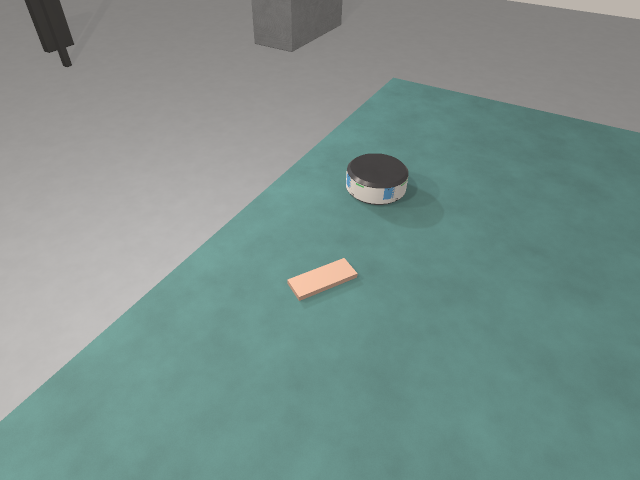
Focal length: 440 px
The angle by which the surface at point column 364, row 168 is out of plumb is 90 degrees.
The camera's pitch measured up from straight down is 48 degrees.
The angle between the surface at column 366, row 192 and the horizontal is 90 degrees.
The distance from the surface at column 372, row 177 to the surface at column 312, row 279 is 18 centimetres.
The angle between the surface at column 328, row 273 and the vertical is 90 degrees.
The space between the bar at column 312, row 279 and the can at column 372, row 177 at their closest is 12 centimetres.
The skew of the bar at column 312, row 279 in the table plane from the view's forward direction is 60 degrees.
